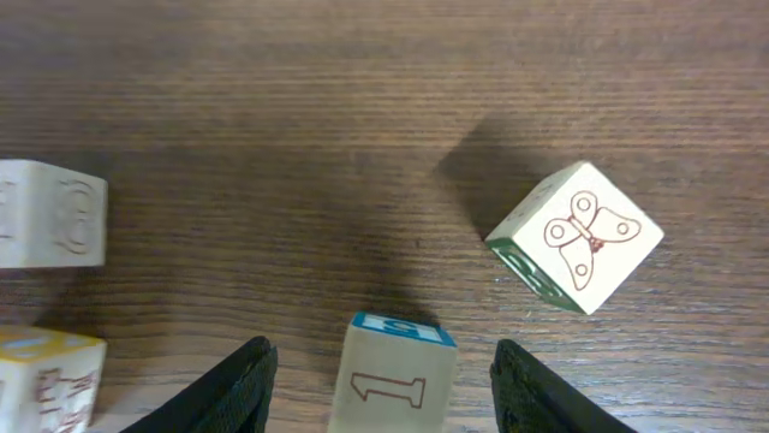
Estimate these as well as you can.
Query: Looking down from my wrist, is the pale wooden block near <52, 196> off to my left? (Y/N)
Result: Y
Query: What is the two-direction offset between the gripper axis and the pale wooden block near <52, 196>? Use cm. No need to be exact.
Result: Aligning the claw with the pale wooden block near <52, 196> in the gripper frame takes 10cm to the left and 3cm up.
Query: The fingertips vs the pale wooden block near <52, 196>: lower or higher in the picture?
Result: The fingertips are lower in the picture.
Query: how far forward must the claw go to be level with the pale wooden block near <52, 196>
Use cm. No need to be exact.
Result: Along the tool axis, the pale wooden block near <52, 196> sits beyond the tool tip by 4cm.
